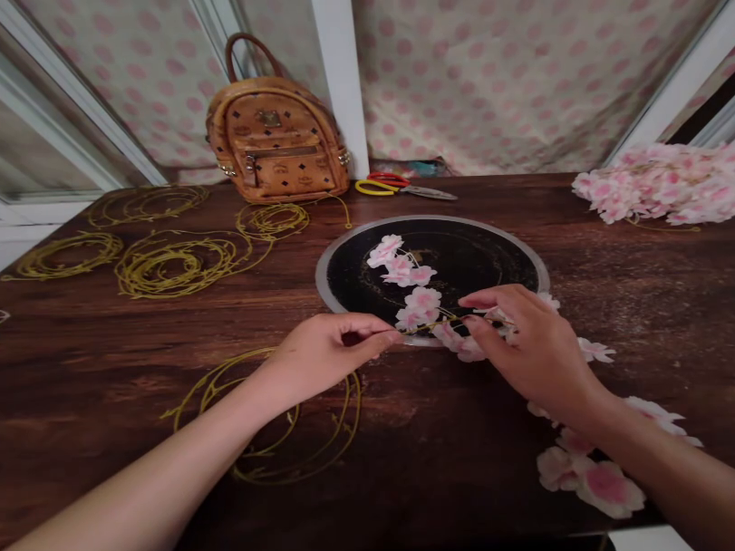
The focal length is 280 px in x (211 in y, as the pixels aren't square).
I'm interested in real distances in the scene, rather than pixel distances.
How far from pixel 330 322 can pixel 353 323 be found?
0.077ft

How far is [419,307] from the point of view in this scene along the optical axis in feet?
0.967

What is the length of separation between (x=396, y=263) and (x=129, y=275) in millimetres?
358

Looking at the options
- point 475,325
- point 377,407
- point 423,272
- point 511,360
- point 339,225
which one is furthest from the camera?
point 339,225

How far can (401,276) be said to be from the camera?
0.356m

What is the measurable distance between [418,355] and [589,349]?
173 millimetres

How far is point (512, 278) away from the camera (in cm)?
36.3

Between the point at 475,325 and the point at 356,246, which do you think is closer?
the point at 475,325

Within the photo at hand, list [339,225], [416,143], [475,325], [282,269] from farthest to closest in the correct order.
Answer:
[416,143], [339,225], [282,269], [475,325]

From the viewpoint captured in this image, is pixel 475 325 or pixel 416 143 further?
pixel 416 143

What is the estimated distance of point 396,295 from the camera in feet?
1.163

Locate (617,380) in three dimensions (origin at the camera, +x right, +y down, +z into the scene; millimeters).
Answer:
(249, 138, 246)

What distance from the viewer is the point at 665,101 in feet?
1.680

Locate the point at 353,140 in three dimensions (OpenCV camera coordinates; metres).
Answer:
(-0.021, -0.329, 0.555)

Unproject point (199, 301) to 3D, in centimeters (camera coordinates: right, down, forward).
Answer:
(-20.9, 4.6, 38.0)

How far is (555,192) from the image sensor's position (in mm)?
541

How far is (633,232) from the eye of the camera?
418 mm

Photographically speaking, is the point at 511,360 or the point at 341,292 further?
the point at 341,292

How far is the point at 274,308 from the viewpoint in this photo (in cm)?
35.7

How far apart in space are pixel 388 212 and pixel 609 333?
0.399m

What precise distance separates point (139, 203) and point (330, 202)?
1.159ft

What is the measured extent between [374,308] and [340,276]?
0.280 feet

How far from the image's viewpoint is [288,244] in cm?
45.4
